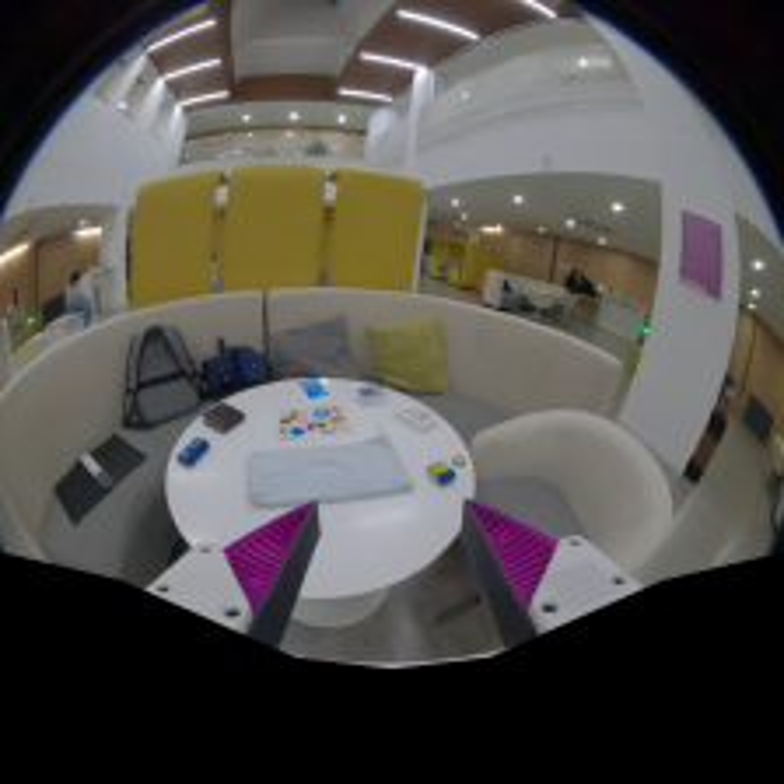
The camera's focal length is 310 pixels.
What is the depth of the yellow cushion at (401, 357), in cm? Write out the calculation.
Real span ≈ 40.4 cm
Opposite edges: (372, 357), (446, 357)
Apparent span = 446 − 372 = 74 px
Distance = focal length × real span / apparent span = 310 × 40.4 / 74 = 169.2 cm
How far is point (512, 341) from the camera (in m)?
1.486
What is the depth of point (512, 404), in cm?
154.4
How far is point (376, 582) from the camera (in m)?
0.464
